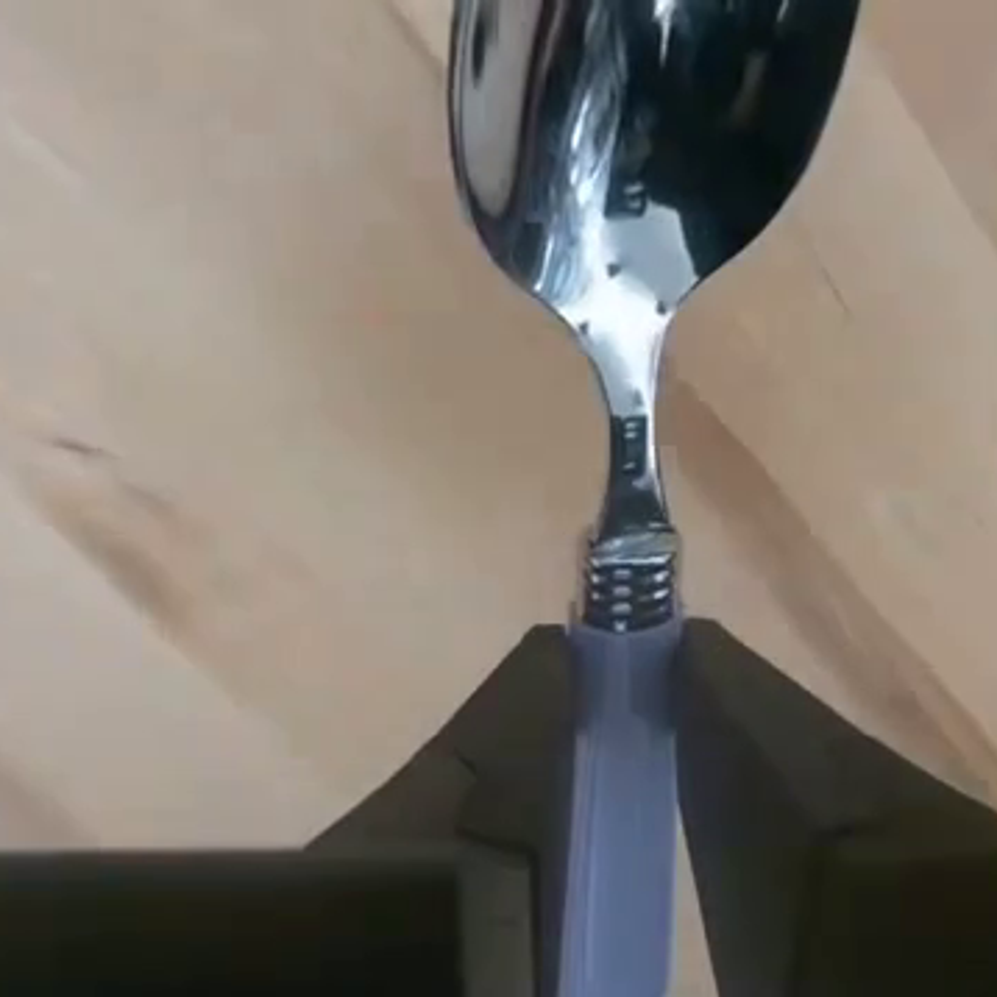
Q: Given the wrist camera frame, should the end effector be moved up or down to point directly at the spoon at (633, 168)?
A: Looks like up.
